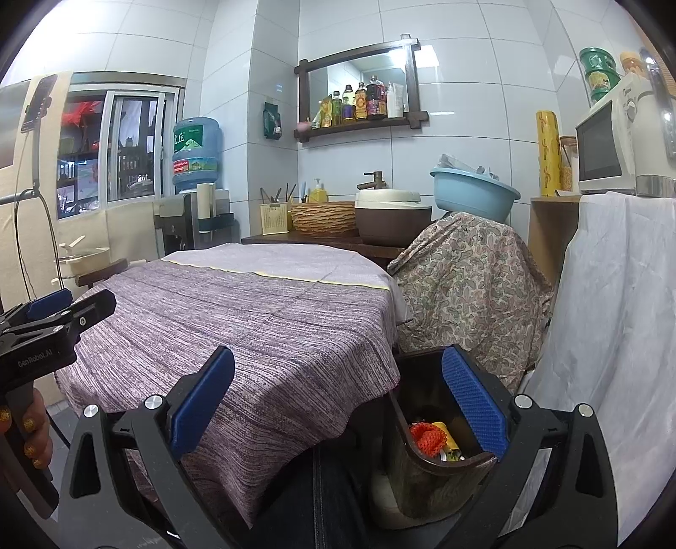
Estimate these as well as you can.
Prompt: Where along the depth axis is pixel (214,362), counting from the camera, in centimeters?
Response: 9 centimeters

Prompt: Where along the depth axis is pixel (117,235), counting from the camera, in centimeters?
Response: 97 centimeters

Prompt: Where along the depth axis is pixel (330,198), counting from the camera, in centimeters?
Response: 140 centimeters

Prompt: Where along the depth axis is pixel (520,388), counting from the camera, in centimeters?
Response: 68 centimeters

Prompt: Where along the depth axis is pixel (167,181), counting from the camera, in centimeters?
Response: 121 centimeters

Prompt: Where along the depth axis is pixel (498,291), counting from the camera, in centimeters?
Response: 67 centimeters

